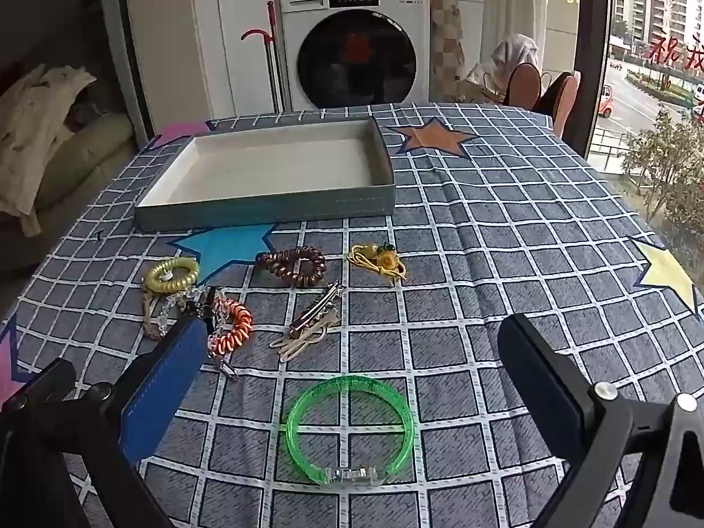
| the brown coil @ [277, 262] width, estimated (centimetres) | 4.7 |
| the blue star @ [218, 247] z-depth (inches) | 13.0 |
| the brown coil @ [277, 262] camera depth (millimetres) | 279 |
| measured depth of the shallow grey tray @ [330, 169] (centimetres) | 44.5 |
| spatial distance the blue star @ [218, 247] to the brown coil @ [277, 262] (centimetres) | 8.9 |
